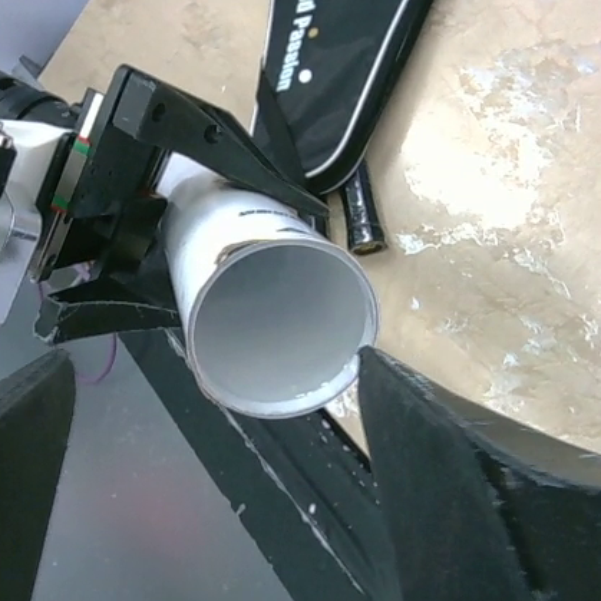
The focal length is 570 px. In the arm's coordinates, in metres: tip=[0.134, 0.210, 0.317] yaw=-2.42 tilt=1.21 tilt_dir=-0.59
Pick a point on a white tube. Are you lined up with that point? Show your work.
White tube: pixel (276, 303)
Going straight down, the gripper lands at: (320, 379)
Gap right in the image ≈ -0.011 m
Gap up in the image ≈ 0.027 m
Image right, in the arm's axes = (cos(yaw), sin(yaw)) = (cos(-2.42), sin(-2.42)) = (-0.751, -0.661)
Image up, in the arm's axes = (-sin(yaw), cos(yaw)) = (0.661, -0.751)
Move = gap right * image right + gap up * image up = -0.011 * (-0.751, -0.661) + 0.027 * (0.661, -0.751) = (0.026, -0.013) m
Target = tip + move = (0.134, 0.210) + (0.026, -0.013) = (0.160, 0.197) m
Distance to move = sqrt(0.026^2 + (-0.013)^2) = 0.029 m
Lined up (within 0.02 m)? 0.029 >= 0.02, so no
